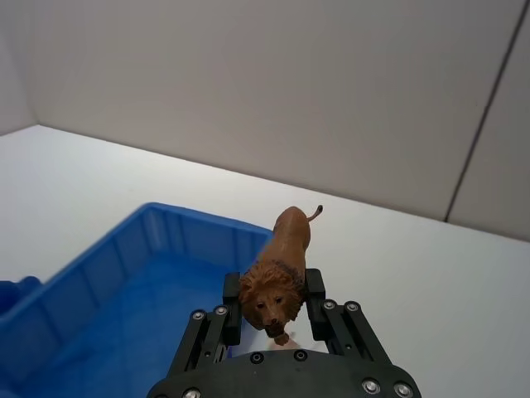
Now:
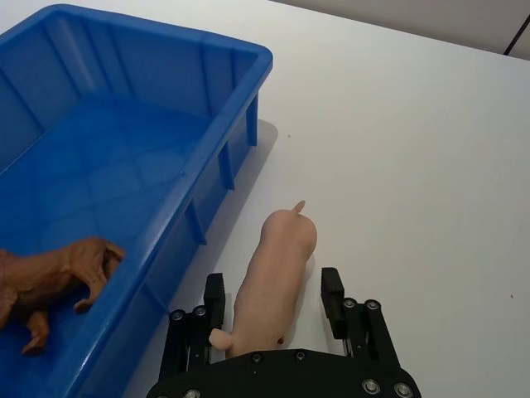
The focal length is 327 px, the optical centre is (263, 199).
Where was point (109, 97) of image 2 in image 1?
[170, 254]
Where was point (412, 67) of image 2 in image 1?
[376, 231]
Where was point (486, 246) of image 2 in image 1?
[425, 364]
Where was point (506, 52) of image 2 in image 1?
[445, 219]
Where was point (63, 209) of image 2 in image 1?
[139, 332]
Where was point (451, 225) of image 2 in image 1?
[401, 348]
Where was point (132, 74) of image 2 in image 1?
[188, 241]
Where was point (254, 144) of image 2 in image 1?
hidden
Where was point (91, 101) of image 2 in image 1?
[158, 257]
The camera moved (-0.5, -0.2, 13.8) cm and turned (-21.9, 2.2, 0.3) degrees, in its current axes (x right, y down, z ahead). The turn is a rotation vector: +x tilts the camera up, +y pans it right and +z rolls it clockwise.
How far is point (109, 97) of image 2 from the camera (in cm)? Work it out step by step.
Match in image 1: (170, 254)
Lens distortion: small
Corrected for the turn = (170, 254) rotated by (21.9, -2.2, -0.3) degrees = (155, 128)
Parallax in x = 155 − 109 = 46 px
Pixels from centre = 155 − 263 = -108 px
Depth = (focal length × move right − pixels from centre × move ahead) ÷ parallax = (327 × (-0.5) − (-108) × 13.8) ÷ 46 = (-163.5 − (-1490.4)) ÷ 46 = 1326.9 ÷ 46 = 28.8 cm
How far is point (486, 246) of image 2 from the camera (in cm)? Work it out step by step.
Match in image 1: (425, 364)
Lens distortion: small
Corrected for the turn = (425, 364) rotated by (21.9, -2.2, -0.3) degrees = (394, 225)
Parallax in x = 394 − 486 = -92 px
Pixels from centre = 394 − 263 = 131 px
Depth = (focal length × move right − pixels from centre × move ahead) ÷ parallax = (327 × (-0.5) − 131 × 13.8) ÷ (-92) = (-163.5 − 1807.8) ÷ (-92) = -1971.3 ÷ (-92) = 21.4 cm
